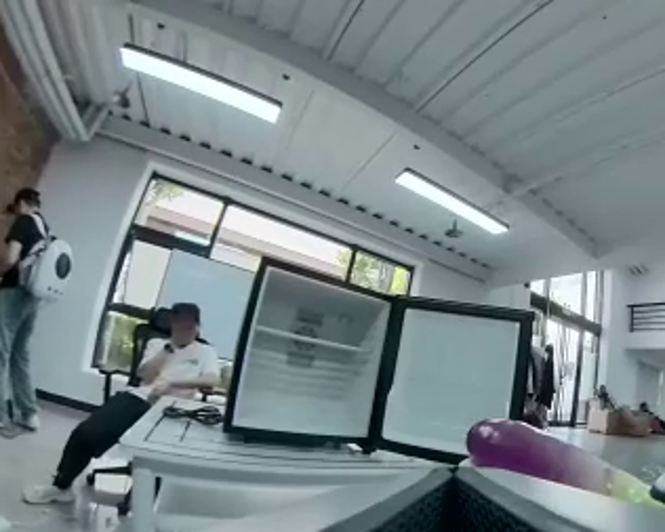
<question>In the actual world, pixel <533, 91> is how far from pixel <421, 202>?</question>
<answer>In the real scene, pixel <533, 91> and pixel <421, 202> are separated by 6.2ft, point to point.</answer>
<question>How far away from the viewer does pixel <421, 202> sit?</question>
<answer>Seen from the camera, pixel <421, 202> lies at a depth of 11.5ft.</answer>
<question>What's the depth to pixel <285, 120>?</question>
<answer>The distance from the camera to pixel <285, 120> is 9.5ft.</answer>
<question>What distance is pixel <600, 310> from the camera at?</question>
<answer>The estimated depth of pixel <600, 310> from the camera is 13.5ft.</answer>
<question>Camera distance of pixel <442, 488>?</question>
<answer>Seen from the camera, pixel <442, 488> lies at a depth of 0.3ft.</answer>
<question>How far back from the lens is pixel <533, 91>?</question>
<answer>The z-distance from the camera to pixel <533, 91> is 5.6ft.</answer>
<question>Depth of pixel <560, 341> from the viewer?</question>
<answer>The distance from the camera to pixel <560, 341> is 14.2ft.</answer>
